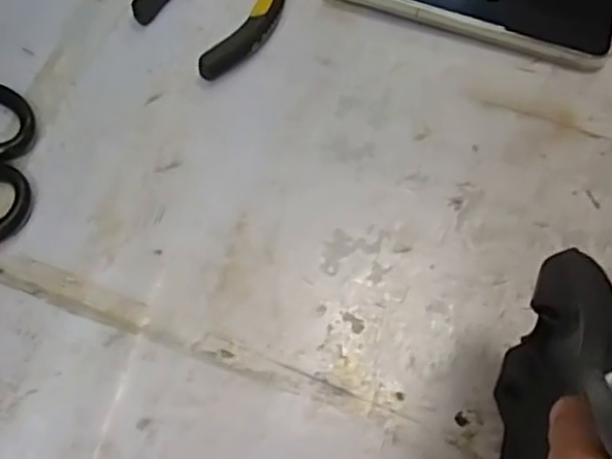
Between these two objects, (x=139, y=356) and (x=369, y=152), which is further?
(x=369, y=152)

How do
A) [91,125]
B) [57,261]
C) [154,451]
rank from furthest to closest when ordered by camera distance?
[91,125], [57,261], [154,451]

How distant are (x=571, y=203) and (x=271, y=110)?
0.538 feet

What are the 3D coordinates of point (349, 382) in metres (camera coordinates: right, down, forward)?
(0.020, 0.072, 0.302)

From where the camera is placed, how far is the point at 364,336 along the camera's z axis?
12.25 inches

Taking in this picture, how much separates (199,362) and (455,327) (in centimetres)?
12.4

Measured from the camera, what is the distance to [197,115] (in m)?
0.35

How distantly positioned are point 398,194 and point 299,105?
0.07 m

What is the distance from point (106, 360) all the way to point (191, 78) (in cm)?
16.1

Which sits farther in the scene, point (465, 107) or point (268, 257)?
point (465, 107)

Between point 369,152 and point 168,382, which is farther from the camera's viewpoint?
point 369,152

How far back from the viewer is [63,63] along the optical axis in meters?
0.36

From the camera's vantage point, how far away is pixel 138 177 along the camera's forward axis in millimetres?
334

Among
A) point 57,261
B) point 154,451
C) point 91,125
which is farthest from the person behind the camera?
point 91,125

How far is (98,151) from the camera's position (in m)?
0.34

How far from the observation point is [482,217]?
1.112 ft

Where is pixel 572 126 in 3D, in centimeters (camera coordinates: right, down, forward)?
(14.3, -5.5, 36.5)

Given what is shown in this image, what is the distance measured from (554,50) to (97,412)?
12.13 inches

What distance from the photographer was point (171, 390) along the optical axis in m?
0.29

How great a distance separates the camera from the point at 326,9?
1.251 ft

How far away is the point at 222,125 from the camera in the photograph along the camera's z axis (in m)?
0.35

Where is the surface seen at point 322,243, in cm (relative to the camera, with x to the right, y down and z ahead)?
(0.7, 0.8, 32.7)

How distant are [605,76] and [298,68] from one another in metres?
0.17
